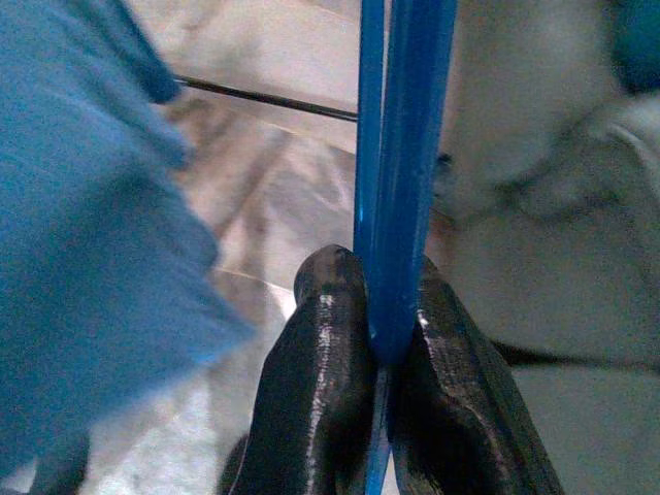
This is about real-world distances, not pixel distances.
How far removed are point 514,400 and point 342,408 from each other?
0.081ft

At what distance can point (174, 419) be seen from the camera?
0.652 meters

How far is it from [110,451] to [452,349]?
73.8cm

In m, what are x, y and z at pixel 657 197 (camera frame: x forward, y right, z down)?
(0.277, 0.219, -0.029)

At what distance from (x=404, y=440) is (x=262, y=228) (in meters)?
0.743

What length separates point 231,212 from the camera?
795 millimetres

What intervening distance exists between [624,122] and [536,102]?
0.307 ft

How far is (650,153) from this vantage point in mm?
286

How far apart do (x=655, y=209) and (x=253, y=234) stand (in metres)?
0.628

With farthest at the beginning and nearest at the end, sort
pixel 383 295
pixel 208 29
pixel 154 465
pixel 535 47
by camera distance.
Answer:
pixel 208 29, pixel 154 465, pixel 535 47, pixel 383 295

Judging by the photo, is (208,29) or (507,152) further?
(208,29)

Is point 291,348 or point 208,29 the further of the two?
point 208,29

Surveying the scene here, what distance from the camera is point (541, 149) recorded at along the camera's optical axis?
0.388m

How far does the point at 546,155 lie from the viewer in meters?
0.384

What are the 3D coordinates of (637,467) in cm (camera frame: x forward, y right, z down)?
(30.2, 22.3, 16.5)

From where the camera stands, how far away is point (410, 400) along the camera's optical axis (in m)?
0.063

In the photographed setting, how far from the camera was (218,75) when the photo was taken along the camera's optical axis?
0.834 meters

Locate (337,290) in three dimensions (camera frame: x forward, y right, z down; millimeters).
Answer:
(70, 1, 8)

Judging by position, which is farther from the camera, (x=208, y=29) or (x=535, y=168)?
(x=208, y=29)

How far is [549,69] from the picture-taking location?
1.308 ft

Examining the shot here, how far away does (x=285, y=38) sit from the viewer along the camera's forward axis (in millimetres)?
851

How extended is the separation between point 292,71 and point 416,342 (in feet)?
2.847

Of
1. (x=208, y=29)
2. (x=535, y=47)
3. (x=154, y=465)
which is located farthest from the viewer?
(x=208, y=29)
